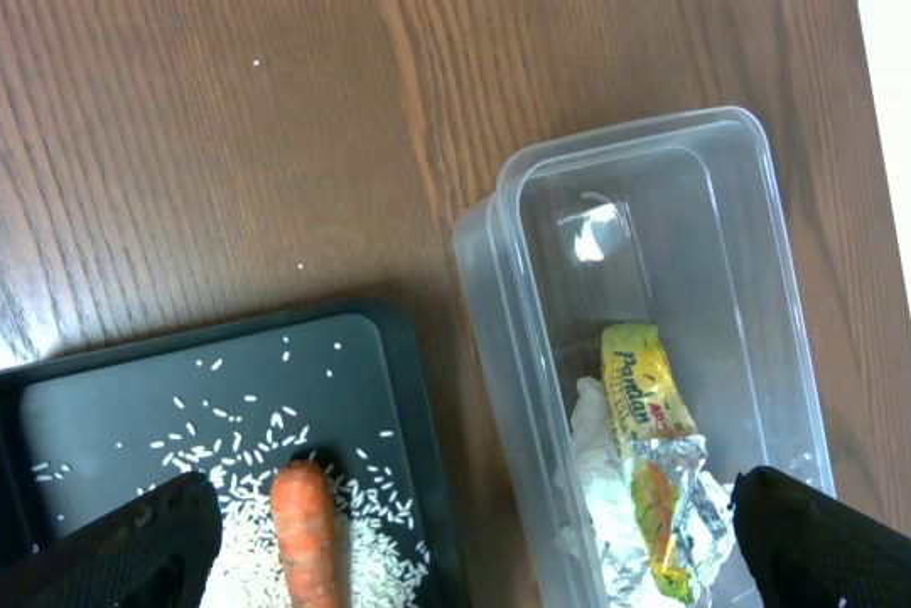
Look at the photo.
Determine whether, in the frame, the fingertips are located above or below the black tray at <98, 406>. below
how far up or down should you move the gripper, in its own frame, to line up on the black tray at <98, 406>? down 0.077 meters
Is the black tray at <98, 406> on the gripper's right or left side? left
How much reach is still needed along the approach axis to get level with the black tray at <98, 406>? 0.129 meters
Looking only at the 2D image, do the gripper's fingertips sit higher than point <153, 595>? yes
